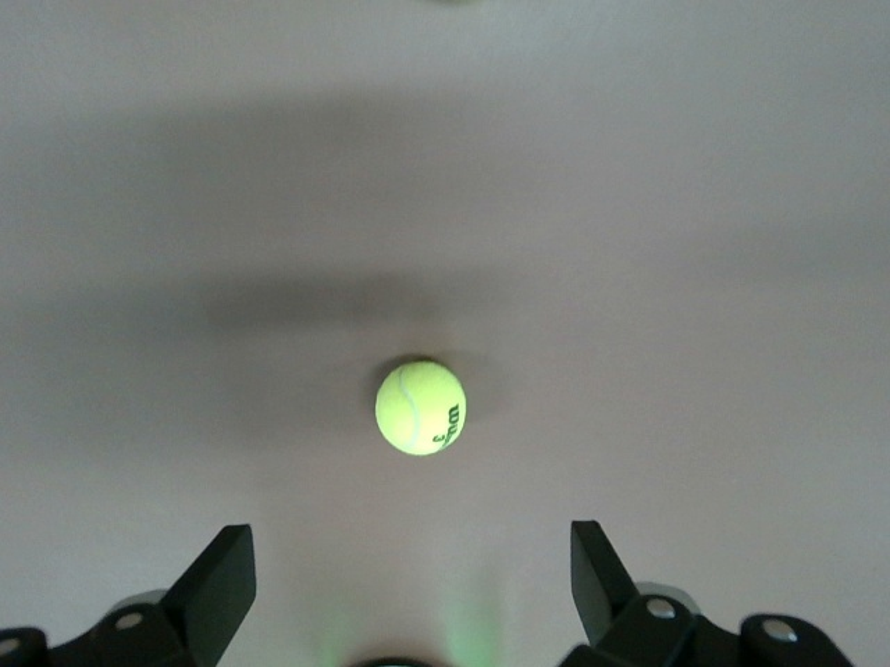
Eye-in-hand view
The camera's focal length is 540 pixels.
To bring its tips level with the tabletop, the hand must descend 23 centimeters.
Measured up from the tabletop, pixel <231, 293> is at 0 centimeters.
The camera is 35 centimeters above the tabletop.
